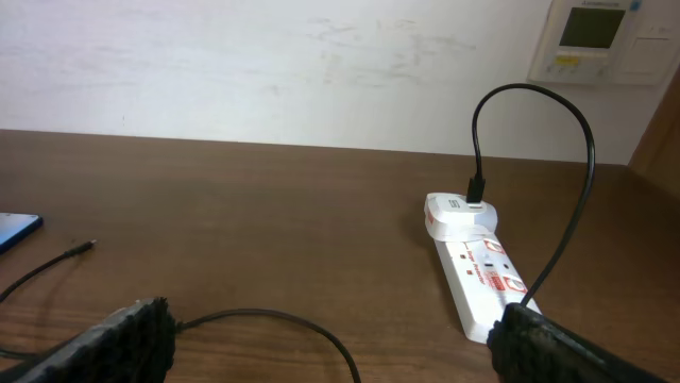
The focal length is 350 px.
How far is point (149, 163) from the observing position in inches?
21.07

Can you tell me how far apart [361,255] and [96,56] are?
531mm

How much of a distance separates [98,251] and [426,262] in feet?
1.136

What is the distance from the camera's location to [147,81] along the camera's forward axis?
568 mm

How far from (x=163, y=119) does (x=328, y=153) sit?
296 millimetres

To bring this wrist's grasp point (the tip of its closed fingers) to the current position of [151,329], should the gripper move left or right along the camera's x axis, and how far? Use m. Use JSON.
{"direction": "left", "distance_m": 0.046}

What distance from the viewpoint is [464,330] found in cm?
29.3

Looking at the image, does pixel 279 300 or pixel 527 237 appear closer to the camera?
pixel 279 300

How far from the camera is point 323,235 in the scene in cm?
40.2

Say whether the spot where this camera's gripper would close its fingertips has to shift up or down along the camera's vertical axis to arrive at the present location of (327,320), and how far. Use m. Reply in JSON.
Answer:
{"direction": "down", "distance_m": 0.078}

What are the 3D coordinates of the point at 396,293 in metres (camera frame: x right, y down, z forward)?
(0.057, 0.098, 0.330)

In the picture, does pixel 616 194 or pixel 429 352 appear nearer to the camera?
pixel 429 352

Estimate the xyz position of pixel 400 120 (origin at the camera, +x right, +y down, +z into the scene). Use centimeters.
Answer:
(10.9, -12.1, 59.8)

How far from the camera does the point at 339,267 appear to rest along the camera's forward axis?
0.357 metres

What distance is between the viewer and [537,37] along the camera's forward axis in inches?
20.82

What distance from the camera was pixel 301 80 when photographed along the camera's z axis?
565 mm

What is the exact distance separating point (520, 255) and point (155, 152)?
0.554m

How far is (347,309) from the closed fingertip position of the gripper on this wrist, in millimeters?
227

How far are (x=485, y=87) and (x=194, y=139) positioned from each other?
0.509 m

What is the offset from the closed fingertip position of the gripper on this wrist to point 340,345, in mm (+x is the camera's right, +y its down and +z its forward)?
(3, 86, 173)

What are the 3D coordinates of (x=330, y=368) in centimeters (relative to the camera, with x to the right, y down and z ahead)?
(-0.5, 13.5, 26.1)

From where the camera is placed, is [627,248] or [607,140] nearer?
[627,248]

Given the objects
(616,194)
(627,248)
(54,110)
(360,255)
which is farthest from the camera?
(54,110)

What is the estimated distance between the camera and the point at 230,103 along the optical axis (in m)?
0.585

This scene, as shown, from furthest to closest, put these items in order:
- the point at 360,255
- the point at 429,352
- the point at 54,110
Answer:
the point at 54,110
the point at 360,255
the point at 429,352

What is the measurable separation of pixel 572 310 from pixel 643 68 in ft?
1.499

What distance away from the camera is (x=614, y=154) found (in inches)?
24.44
